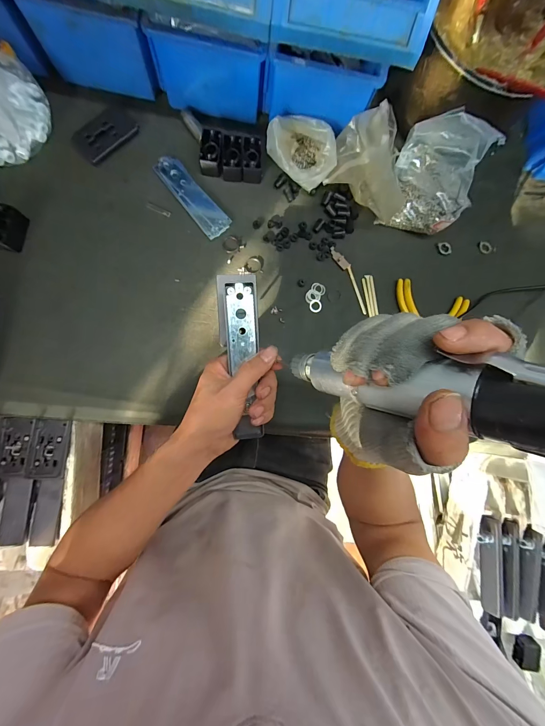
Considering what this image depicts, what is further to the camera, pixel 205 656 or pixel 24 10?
pixel 24 10

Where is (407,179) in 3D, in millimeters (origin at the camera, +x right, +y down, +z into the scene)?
(191, -259, 424)

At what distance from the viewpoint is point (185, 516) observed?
1.464 feet

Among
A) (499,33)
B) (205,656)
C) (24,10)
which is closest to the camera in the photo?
(205,656)

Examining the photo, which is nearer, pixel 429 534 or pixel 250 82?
pixel 250 82

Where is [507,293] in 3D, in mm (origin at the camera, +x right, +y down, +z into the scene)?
(399, -119, 508)

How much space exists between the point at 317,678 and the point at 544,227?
70.7 cm

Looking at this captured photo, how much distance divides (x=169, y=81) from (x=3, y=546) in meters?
0.72

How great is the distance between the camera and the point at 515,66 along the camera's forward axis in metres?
0.41

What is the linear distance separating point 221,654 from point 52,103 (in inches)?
27.47

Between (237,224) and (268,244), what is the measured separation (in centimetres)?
5.6

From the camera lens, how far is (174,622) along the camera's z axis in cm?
26.0

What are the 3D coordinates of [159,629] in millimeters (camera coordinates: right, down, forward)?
(-96, 226, 254)

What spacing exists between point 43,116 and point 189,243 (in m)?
0.28

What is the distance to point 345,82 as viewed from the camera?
40.0 cm

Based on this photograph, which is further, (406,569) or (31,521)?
(31,521)

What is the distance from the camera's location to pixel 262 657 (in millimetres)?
220

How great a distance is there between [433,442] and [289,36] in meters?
0.41

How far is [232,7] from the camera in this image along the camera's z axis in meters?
0.29

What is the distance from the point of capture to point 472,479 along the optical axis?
1.949 feet

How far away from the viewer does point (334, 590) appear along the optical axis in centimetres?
30.1

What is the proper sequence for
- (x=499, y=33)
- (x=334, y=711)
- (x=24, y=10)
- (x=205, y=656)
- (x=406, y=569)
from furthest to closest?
(x=499, y=33)
(x=24, y=10)
(x=406, y=569)
(x=205, y=656)
(x=334, y=711)

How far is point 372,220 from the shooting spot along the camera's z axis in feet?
1.59
